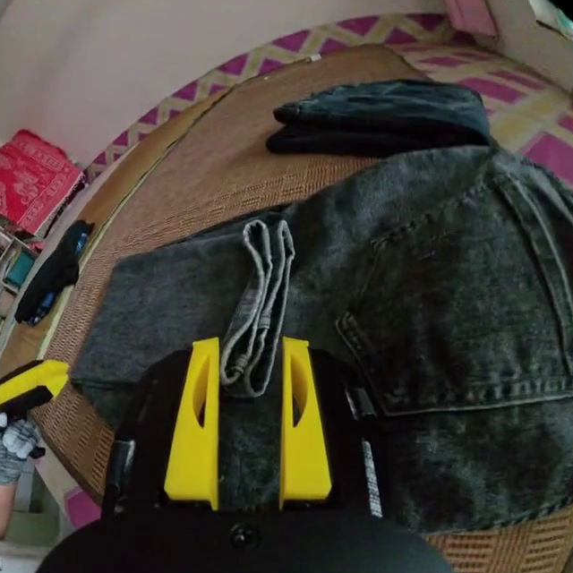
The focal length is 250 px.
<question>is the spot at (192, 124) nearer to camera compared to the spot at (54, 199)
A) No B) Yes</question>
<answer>B</answer>
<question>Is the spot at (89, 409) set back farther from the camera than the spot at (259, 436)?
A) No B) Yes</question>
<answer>B</answer>
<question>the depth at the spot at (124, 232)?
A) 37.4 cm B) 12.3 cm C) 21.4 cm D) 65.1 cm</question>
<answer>D</answer>
